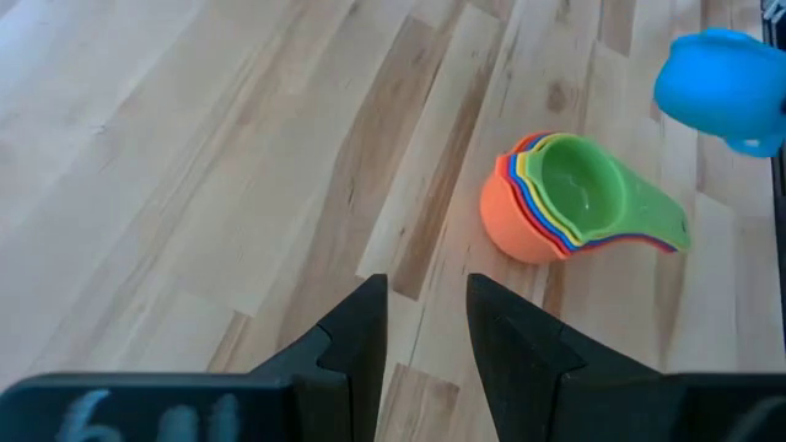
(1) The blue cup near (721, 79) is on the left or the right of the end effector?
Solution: right
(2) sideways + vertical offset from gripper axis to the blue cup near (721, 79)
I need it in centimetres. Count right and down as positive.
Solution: (13.0, -5.6)
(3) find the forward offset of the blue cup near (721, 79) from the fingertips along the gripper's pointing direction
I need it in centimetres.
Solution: 8.5
